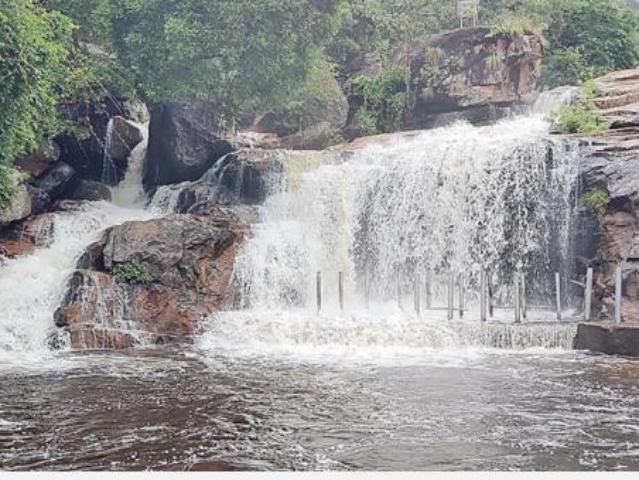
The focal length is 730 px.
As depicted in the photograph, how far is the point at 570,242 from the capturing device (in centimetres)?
1716

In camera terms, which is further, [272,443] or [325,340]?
[325,340]

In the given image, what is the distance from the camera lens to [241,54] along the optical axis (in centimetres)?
2250

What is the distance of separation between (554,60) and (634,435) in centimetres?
2510

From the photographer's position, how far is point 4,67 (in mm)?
12444

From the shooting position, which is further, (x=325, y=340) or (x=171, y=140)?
(x=171, y=140)

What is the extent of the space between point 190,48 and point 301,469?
17.7 meters

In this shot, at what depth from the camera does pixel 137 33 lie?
2204cm

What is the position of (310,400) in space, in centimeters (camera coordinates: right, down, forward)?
(-11, 196, 894)

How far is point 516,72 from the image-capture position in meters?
28.4

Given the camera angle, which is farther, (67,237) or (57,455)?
(67,237)

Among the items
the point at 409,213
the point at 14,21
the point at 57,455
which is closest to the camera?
the point at 57,455

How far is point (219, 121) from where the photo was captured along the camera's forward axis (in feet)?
79.3

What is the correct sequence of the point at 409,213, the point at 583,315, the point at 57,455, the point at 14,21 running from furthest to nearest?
the point at 409,213 > the point at 583,315 > the point at 14,21 > the point at 57,455

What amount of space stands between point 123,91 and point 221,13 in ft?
12.6

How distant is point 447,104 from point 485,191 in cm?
1136

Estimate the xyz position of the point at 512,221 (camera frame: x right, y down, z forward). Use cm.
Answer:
(471, -45, 1774)

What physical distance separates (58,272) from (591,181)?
12418 millimetres

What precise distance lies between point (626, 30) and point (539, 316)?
20695 millimetres

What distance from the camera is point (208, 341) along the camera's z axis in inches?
595

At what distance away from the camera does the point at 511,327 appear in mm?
13600

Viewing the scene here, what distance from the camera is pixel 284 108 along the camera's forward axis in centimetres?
2592

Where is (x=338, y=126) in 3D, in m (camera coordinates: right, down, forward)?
(0.74, -4.37, 28.24)
